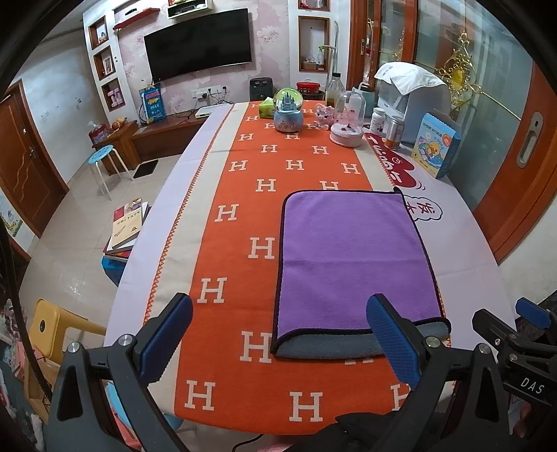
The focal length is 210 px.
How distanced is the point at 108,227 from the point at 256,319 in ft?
6.094

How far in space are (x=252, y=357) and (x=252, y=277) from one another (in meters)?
0.131

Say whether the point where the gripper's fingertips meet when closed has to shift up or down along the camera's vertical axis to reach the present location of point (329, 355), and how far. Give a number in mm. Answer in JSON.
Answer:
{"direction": "down", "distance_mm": 129}

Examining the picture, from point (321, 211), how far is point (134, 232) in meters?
0.650

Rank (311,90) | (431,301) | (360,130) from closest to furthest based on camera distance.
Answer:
(431,301)
(360,130)
(311,90)

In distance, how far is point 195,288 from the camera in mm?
335

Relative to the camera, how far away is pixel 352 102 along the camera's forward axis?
1.656ft

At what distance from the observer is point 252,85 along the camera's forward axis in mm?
1643

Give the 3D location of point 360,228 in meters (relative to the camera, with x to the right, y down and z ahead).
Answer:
(0.162, -0.013, 0.395)

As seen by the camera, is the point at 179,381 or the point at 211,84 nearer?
the point at 179,381

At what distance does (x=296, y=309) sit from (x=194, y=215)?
292 mm

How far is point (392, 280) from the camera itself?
32.5 cm

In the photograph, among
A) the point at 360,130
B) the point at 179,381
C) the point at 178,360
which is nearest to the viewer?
the point at 179,381

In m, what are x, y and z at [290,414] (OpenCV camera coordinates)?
(0.018, 0.240, 0.212)

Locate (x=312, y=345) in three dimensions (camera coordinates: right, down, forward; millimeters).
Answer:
(47, 148, 258)

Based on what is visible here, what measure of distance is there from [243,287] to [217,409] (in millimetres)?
201

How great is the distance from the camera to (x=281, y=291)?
1.066 feet

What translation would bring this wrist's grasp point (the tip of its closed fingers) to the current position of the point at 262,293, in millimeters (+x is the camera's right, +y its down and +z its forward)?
(-23, 57, 198)

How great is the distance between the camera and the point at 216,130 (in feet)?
2.320

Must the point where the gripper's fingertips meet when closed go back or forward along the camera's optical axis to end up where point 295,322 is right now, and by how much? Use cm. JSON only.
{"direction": "forward", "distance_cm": 16.3}

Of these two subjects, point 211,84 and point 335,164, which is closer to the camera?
point 335,164

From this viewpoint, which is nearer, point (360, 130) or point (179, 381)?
point (179, 381)

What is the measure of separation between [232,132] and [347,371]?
0.753 metres

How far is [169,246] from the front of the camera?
0.390m

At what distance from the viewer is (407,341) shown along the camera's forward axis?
6.6 centimetres

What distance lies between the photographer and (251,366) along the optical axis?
0.258 m

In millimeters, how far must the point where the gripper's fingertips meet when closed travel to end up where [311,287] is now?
210
